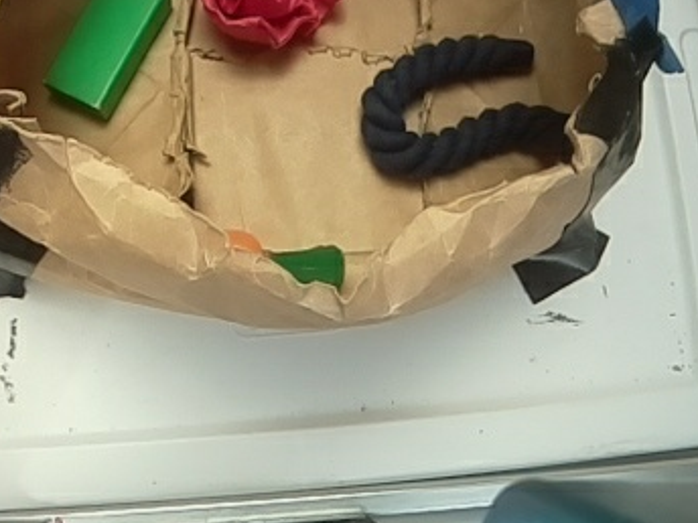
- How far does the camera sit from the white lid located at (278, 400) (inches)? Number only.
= 11.0
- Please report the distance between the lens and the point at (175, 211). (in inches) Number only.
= 6.4
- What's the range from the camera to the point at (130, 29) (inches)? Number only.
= 11.0
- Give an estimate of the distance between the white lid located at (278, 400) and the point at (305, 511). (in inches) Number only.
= 1.9
